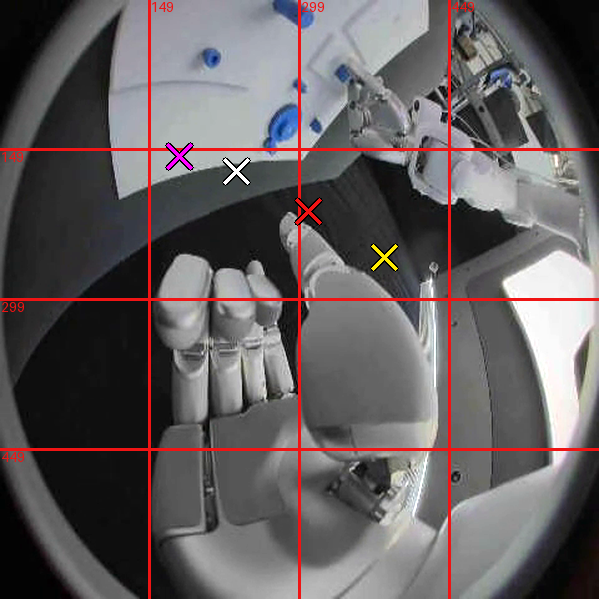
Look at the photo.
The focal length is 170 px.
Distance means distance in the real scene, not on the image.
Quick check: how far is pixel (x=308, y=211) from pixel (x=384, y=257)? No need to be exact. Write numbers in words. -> One hundred eleven centimetres
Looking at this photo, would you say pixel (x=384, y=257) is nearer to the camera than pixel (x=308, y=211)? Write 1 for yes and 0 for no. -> 0
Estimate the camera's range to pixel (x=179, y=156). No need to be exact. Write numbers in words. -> Fifteen centimetres
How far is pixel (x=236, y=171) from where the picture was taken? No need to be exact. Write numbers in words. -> Twenty-six centimetres
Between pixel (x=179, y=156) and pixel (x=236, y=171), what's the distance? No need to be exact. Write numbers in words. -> Thirteen centimetres
